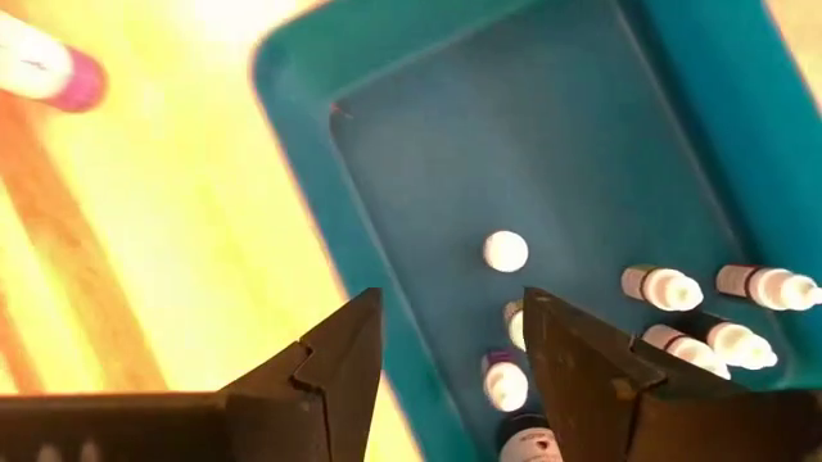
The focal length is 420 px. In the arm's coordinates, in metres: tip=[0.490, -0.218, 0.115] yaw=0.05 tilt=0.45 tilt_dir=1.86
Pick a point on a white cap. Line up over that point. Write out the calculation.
White cap: at (506, 248)
Spot straight below the gripper: (461, 283)
Gap right in the picture ≈ 0.020 m
Gap up in the picture ≈ 0.017 m
Picture right, in the arm's axes = (cos(yaw), sin(yaw)) = (cos(0.05), sin(0.05)) = (0.999, 0.050)
Picture up, in the arm's axes = (-sin(yaw), cos(yaw)) = (-0.050, 0.999)
Move = gap right × picture right + gap up × picture up = 0.020 × (0.999, 0.050) + 0.017 × (-0.050, 0.999) = (0.019, 0.018) m
Target = tip + move = (0.490, -0.218) + (0.019, 0.018) = (0.509, -0.200) m
Length of the move = √(0.019² + 0.018²) = 0.026 m
Lined up to begin with (within 0.02 m)? 0.026 ≥ 0.02, so no
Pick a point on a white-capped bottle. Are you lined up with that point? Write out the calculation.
White-capped bottle: at (780, 289)
Spot straight below the gripper: (461, 283)
Gap right in the picture ≈ 0.131 m
Gap up in the picture ≈ 0.000 m
Picture right, in the arm's axes = (cos(yaw), sin(yaw)) = (cos(0.05), sin(0.05)) = (0.999, 0.050)
Picture up, in the arm's axes = (-sin(yaw), cos(yaw)) = (-0.050, 0.999)
Move = gap right × picture right + gap up × picture up = 0.131 × (0.999, 0.050) + 0.000 × (-0.050, 0.999) = (0.131, 0.007) m
Target = tip + move = (0.490, -0.218) + (0.131, 0.007) = (0.621, -0.211) m
Length of the move = √(0.131² + 0.007²) = 0.131 m
Lined up (within 0.02 m)? 0.131 ≥ 0.02, so no
